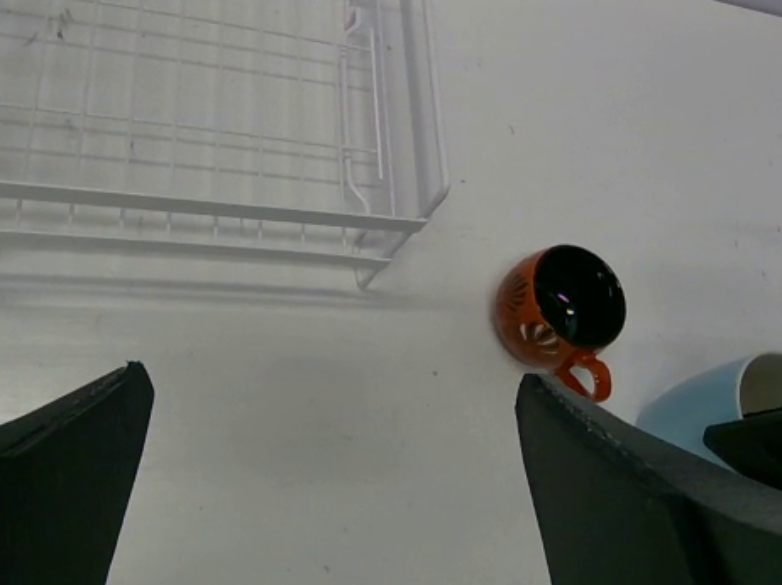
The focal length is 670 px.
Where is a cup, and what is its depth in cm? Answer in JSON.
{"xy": [757, 384], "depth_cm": 42.4}
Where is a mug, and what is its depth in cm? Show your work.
Location: (550, 284)
Edges: (505, 278), (614, 339)
Span in pixels = √((614 − 505)² + (339 − 278)²) = 125 px
Actual span ≈ 8.1 cm
Distance from the camera = focal length × actual span ÷ span in pixels = 670 × 8.1 ÷ 125 = 43.4 cm
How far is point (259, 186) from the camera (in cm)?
45.4
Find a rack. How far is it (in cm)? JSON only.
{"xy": [121, 73], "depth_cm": 45.0}
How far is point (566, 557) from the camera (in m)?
0.12
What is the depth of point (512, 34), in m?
0.58
